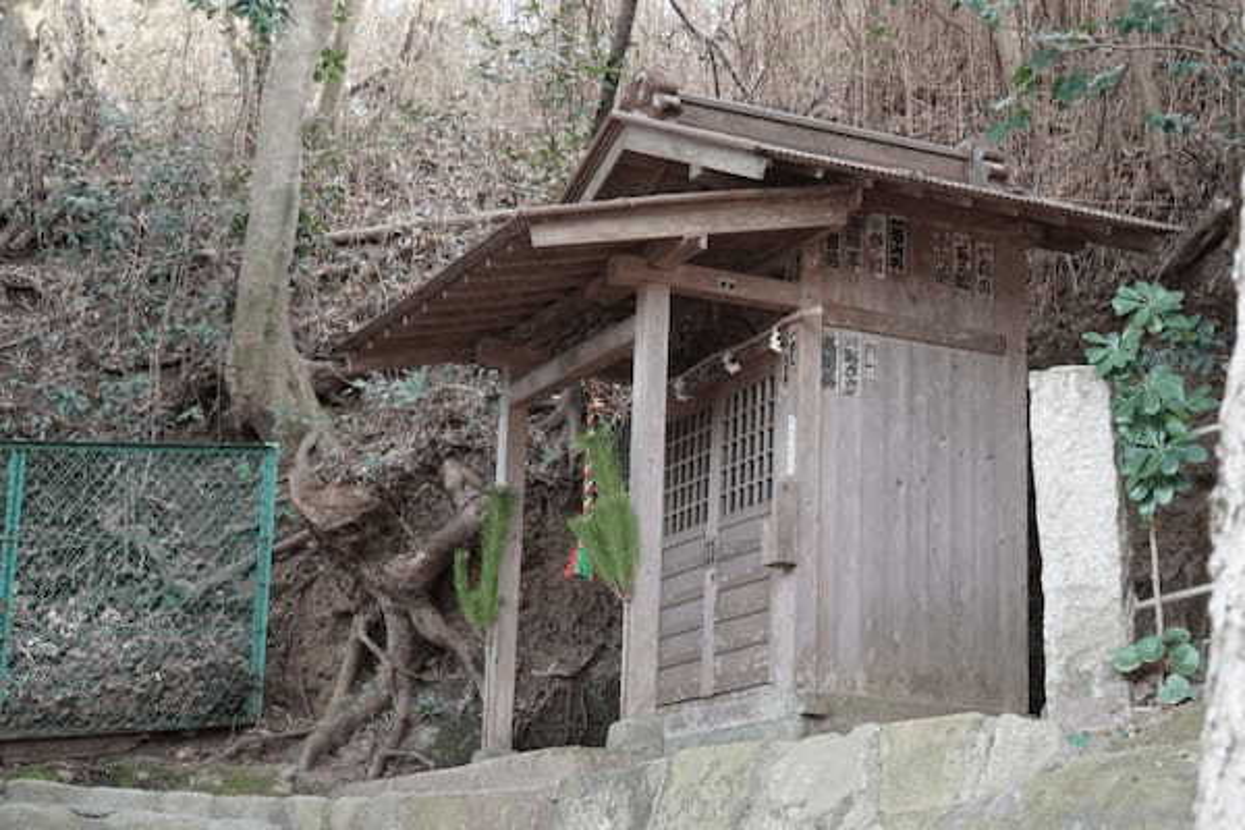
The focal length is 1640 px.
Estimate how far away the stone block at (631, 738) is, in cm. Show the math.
Endpoints: (605, 737), (664, 737)
True size: about 27.2 cm
Apparent size = 664 - 605 = 59 px
Depth = focal length * true size / apparent size = 1640 * 27.2 / 59 = 756.1 cm
